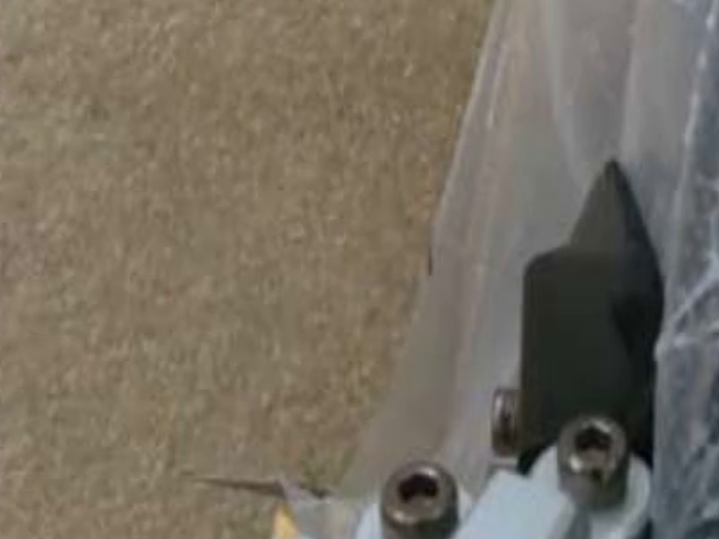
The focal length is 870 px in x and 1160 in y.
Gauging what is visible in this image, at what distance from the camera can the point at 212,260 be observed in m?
0.322

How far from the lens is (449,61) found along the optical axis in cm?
33.6

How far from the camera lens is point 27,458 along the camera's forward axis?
0.313 metres

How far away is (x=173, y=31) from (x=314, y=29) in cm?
4.9

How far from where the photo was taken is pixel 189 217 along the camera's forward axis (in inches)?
12.77

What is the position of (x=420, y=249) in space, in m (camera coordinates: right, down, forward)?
(0.023, -0.006, 0.324)

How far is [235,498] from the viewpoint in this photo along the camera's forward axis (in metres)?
0.313

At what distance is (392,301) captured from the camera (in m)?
0.322

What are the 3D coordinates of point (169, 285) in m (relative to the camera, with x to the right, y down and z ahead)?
(-0.062, 0.004, 0.321)

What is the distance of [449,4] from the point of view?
340mm

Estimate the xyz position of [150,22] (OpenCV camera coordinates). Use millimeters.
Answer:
(-73, -67, 336)

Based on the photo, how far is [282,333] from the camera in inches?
12.57

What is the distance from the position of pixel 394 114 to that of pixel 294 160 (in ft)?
0.127

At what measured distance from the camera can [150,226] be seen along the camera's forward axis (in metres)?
0.324

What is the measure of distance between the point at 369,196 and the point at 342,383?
52mm
